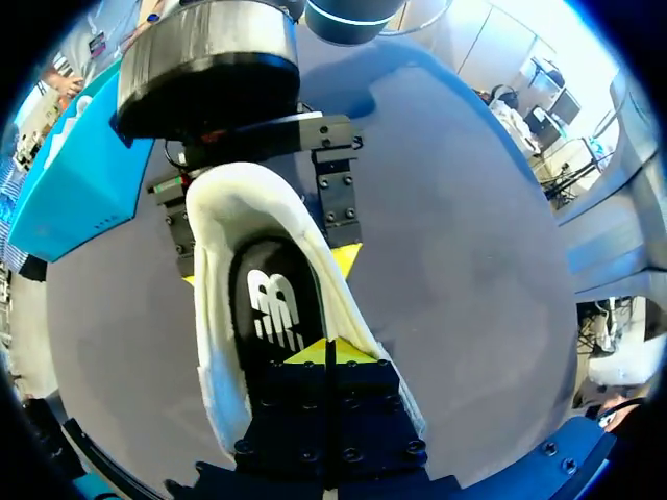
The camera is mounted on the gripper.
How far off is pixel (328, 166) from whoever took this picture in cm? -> Approximately 11.5 centimetres.
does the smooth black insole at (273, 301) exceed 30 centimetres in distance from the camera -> No.
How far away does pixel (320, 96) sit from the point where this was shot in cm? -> Approximately 25.2 centimetres.
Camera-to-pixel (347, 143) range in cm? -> Approximately 10.3 centimetres.
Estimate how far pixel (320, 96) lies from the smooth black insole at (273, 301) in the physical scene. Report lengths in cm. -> Approximately 28.1 centimetres.
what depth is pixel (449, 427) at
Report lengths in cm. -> Approximately 14.8 centimetres.
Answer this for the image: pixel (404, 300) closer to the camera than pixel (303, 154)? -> Yes.
